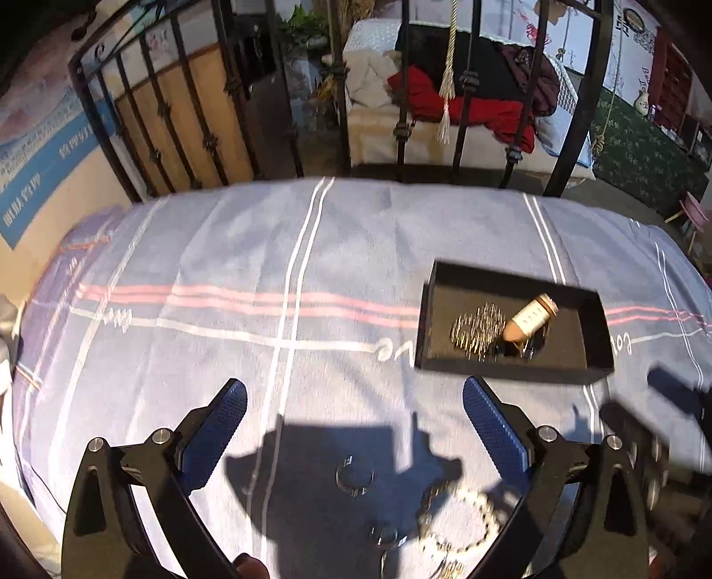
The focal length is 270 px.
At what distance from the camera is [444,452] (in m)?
0.183

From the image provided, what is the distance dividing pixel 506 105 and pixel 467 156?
12.01 inches

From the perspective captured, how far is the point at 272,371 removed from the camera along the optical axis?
0.223 m

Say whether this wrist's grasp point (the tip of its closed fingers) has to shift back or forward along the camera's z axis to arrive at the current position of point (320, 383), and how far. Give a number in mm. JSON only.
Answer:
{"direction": "forward", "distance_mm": 87}

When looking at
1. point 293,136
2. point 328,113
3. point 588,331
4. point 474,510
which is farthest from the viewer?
point 328,113

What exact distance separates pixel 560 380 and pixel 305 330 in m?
0.241

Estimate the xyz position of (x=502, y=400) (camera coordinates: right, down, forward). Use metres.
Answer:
(0.128, 0.087, 0.202)

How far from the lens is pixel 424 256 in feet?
0.925

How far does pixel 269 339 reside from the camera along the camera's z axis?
238 millimetres

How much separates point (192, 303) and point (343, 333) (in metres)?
0.167

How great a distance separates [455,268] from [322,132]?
5.312 ft

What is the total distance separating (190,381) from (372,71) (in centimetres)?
123.1

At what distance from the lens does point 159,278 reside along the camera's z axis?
0.279 m

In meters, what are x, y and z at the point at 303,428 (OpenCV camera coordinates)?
(-0.041, 0.101, 0.197)

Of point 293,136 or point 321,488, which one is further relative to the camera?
point 293,136

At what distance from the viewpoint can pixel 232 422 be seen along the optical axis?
0.094 m

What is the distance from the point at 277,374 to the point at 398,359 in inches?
4.12

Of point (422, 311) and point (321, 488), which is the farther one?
point (422, 311)

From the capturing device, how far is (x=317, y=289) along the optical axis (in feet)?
0.861

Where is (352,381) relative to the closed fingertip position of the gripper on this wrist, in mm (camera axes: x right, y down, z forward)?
(-2, 32, 87)

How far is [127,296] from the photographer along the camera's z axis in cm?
27.1

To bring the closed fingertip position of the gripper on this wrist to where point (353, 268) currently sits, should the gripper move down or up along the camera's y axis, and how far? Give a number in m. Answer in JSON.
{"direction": "up", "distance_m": 0.066}

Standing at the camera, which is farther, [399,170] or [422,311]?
[399,170]

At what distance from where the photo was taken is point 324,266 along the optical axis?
27.7 centimetres

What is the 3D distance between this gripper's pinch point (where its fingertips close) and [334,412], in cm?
9.3

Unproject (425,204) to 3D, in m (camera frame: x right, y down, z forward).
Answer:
(0.088, -0.120, 0.321)

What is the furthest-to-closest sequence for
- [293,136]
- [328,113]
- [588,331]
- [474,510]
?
[328,113], [293,136], [588,331], [474,510]
